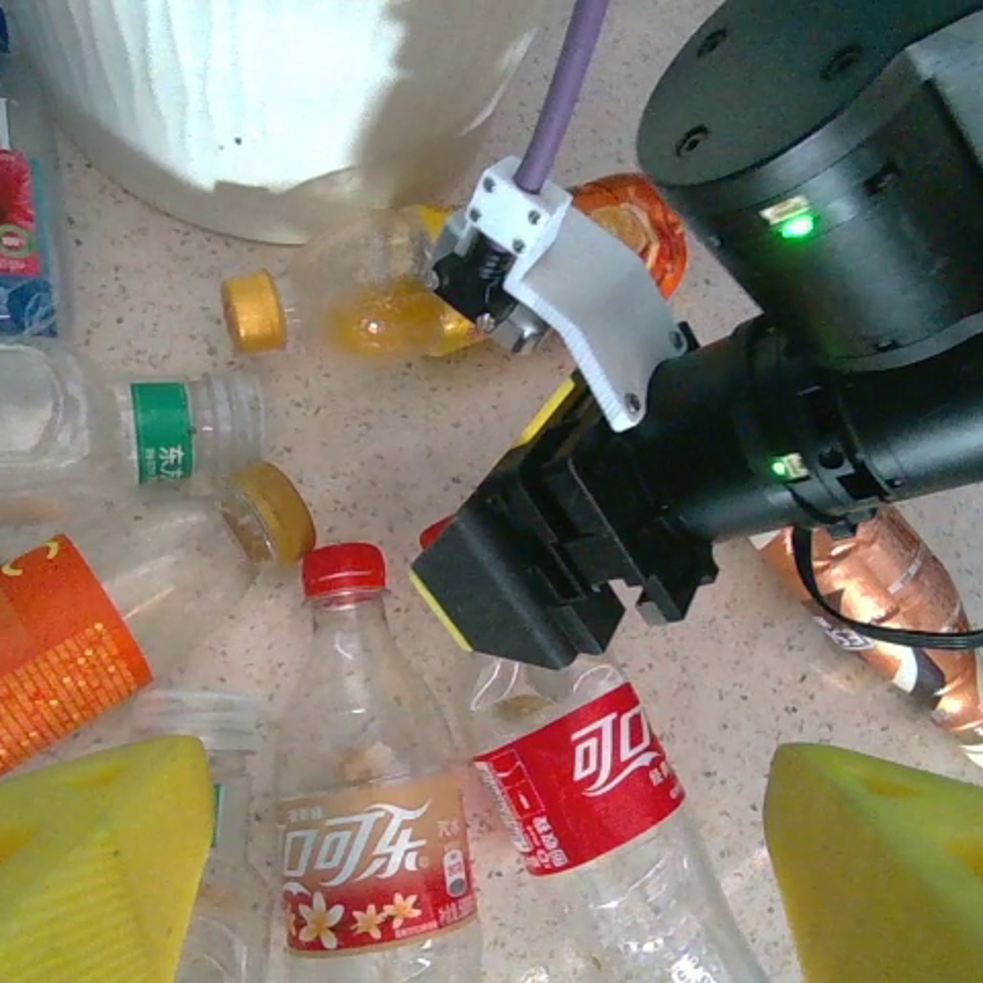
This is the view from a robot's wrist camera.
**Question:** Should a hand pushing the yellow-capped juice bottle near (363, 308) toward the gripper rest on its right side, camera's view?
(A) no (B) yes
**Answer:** (A)

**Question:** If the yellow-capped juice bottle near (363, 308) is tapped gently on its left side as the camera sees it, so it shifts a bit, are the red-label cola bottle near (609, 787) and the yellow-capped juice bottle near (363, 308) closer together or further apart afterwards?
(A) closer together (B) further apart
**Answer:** (A)

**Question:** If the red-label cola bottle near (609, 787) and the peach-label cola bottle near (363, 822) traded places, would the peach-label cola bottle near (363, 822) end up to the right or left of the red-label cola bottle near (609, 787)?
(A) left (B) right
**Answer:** (B)

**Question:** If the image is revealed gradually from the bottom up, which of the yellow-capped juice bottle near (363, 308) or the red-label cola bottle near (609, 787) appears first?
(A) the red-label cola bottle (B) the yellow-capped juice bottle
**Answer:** (A)

